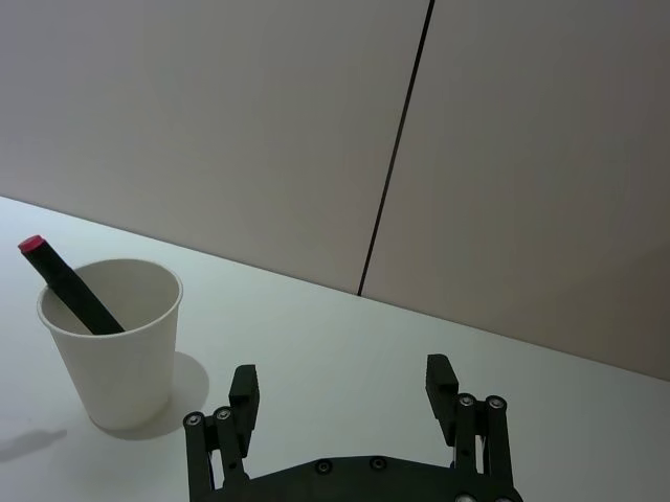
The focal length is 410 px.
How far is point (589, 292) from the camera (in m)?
0.437
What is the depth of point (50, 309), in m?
0.276
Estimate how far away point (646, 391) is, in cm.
45.6
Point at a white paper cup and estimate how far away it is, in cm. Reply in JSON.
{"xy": [119, 371], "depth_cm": 27.2}
